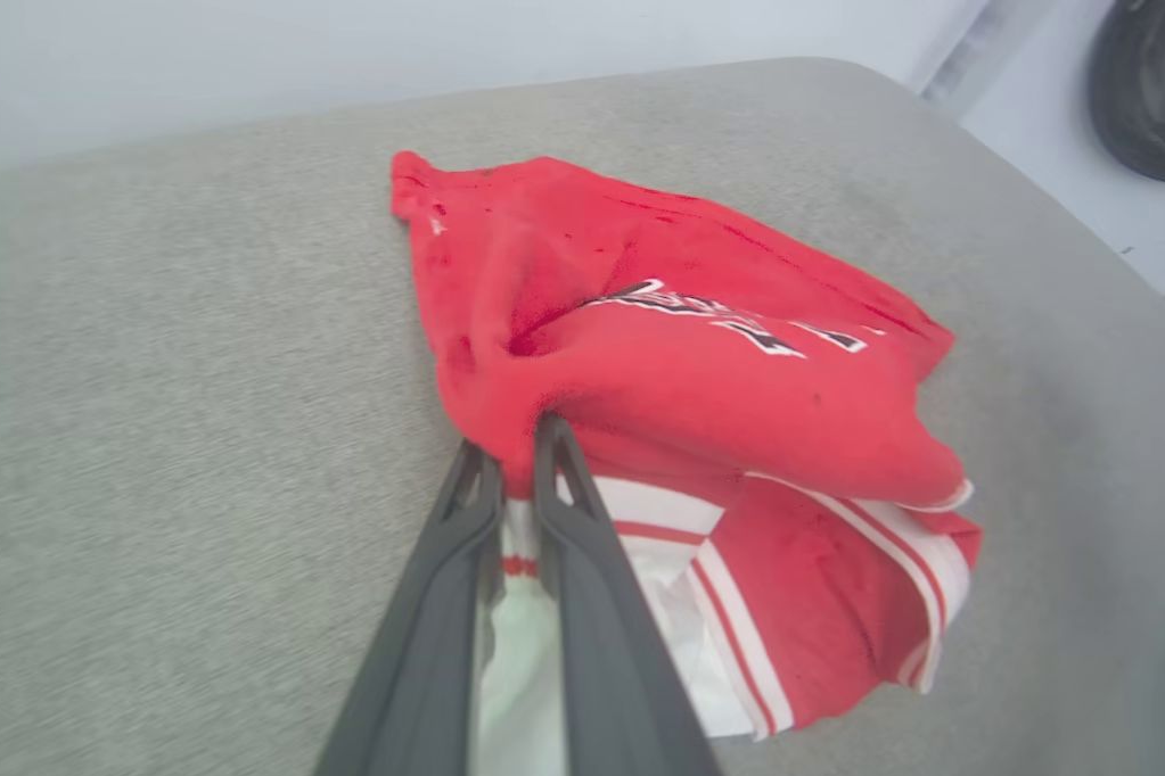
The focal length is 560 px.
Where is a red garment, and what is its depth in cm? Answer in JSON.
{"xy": [631, 311], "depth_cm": 15.3}
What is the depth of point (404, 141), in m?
0.345
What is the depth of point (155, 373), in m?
0.226
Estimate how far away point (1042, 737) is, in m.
0.227
